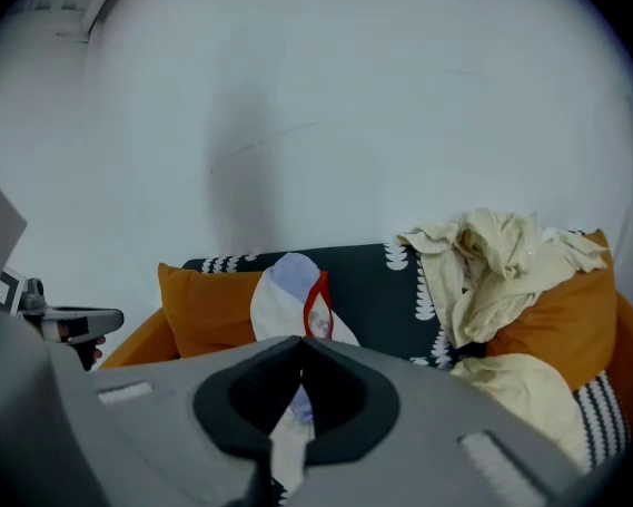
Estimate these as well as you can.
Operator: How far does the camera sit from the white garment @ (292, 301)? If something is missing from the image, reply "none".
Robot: 31.1 cm
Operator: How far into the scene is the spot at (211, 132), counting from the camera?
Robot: 35.1 cm
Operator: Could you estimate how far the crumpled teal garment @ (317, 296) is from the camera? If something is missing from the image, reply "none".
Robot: none
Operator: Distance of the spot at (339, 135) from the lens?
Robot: 31.2 cm
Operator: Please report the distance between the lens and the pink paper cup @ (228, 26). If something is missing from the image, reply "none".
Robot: none
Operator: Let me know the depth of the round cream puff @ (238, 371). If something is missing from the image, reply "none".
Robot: none
